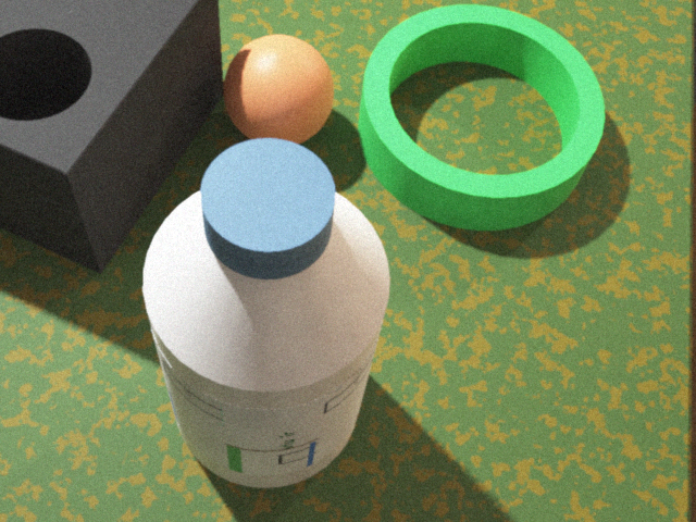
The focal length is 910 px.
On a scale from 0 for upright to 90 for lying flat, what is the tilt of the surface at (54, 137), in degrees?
90°.

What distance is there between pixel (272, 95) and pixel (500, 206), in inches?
4 in.

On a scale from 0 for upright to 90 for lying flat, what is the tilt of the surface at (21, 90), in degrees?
0°.

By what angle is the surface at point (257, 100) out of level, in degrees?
52°.

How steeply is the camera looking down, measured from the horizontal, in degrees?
61°.

